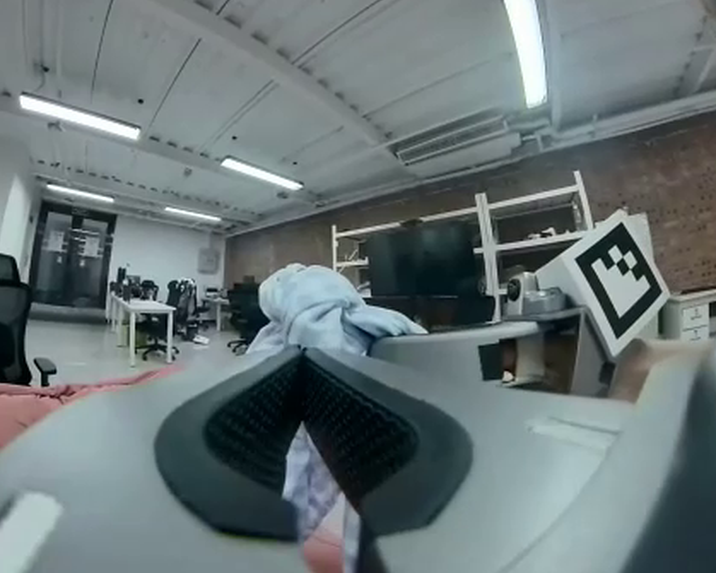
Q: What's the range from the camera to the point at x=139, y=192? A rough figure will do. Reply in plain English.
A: The range from the camera to the point at x=139, y=192 is 349 cm.
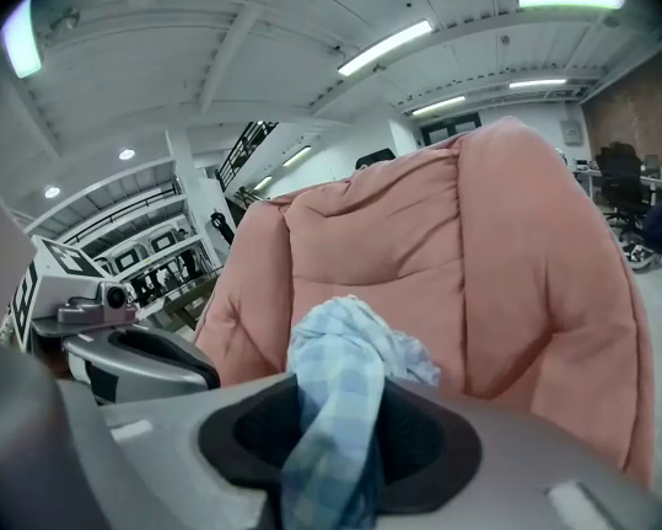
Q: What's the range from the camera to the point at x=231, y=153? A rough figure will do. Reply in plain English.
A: The range from the camera to the point at x=231, y=153 is 455 cm.
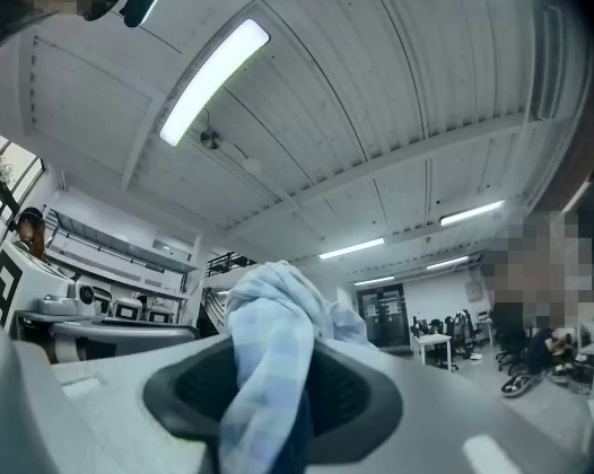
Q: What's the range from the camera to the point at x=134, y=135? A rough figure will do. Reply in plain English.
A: The range from the camera to the point at x=134, y=135 is 131 cm.
